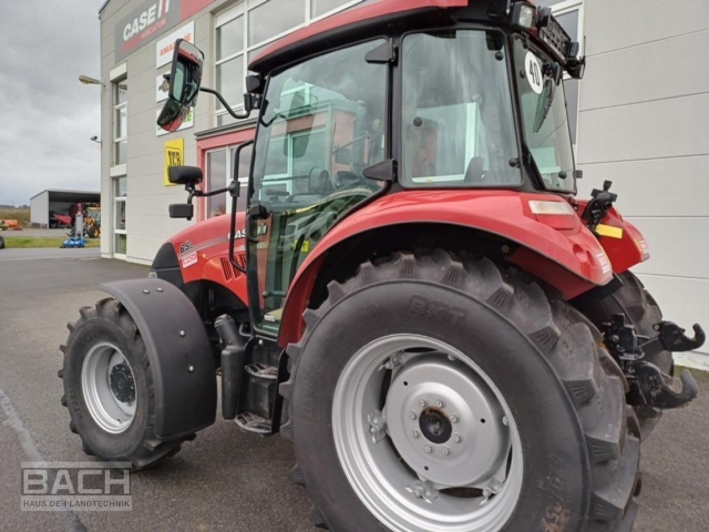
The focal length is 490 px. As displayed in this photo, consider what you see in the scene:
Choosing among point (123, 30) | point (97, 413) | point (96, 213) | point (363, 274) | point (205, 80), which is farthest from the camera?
point (96, 213)

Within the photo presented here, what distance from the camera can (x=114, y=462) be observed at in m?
2.75

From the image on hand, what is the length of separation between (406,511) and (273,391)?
89 centimetres

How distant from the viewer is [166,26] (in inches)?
528

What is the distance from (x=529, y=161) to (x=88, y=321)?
2.53 meters

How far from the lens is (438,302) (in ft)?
5.36

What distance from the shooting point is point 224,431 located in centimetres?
332

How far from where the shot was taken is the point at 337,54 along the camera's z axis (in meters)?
2.27

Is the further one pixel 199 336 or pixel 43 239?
pixel 43 239

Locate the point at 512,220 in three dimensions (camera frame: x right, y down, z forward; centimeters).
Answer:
(52, -15, 159)

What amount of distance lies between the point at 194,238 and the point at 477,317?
220cm

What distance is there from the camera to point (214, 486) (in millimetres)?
2627

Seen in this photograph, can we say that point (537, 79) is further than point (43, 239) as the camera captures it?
No

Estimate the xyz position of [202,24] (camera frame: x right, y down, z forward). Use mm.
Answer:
(-3720, -5916, 11906)

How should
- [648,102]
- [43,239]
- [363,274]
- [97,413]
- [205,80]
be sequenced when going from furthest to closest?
[43,239] > [205,80] > [648,102] > [97,413] > [363,274]

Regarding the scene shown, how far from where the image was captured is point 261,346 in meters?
2.67

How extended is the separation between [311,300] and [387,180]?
700mm

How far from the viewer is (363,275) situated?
6.05ft

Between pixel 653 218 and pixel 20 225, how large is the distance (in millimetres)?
53743

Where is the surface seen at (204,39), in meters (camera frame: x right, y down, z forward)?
(-3.65, -5.53, 11.87)

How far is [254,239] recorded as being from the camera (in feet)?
8.74

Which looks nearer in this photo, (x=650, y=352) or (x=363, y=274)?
(x=363, y=274)

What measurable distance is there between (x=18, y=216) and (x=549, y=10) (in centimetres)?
6264
